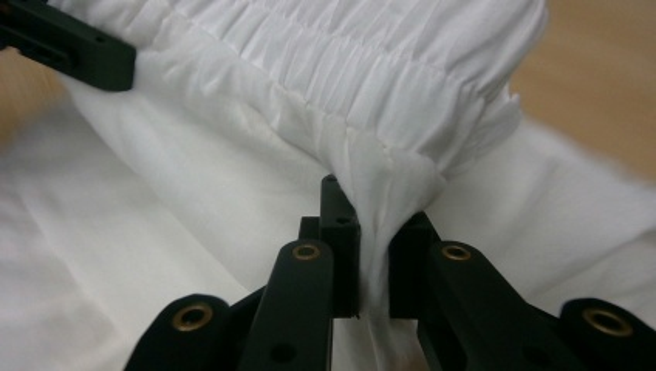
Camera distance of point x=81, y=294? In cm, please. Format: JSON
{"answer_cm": 18.3}
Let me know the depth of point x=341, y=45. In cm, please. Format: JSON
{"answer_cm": 13.1}
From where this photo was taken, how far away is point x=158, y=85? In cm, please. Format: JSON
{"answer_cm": 13.2}
